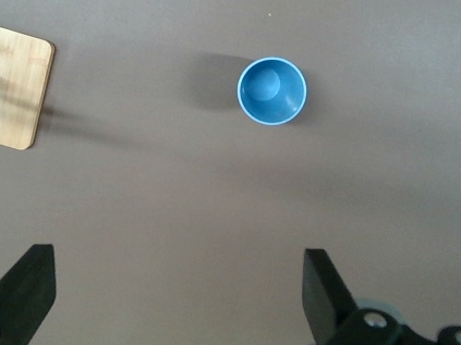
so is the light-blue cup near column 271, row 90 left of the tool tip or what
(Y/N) N
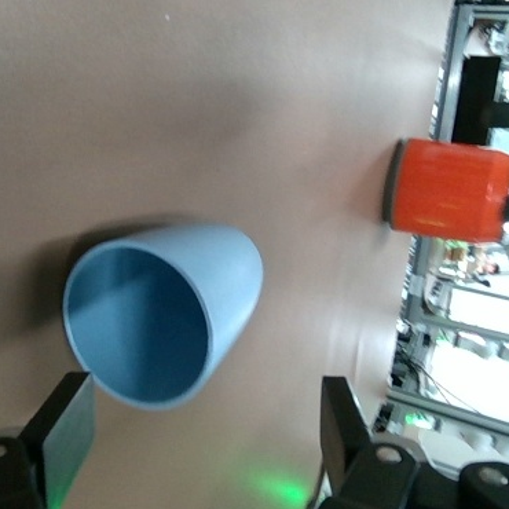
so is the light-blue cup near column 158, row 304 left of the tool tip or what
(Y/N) Y
